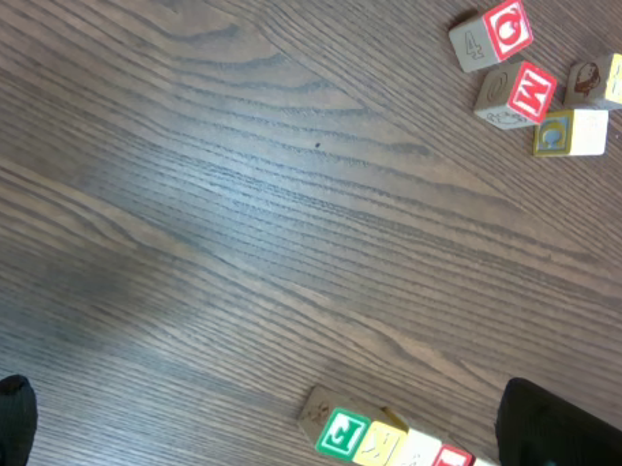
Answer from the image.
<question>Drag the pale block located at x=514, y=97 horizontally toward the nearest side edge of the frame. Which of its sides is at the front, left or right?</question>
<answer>Right.</answer>
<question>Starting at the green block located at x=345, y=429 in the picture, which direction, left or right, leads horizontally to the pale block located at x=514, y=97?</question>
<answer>Right.</answer>
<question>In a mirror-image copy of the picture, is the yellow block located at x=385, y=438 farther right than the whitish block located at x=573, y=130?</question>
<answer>Yes.</answer>
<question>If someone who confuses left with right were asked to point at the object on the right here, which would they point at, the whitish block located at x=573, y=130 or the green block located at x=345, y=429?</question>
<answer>The green block.</answer>
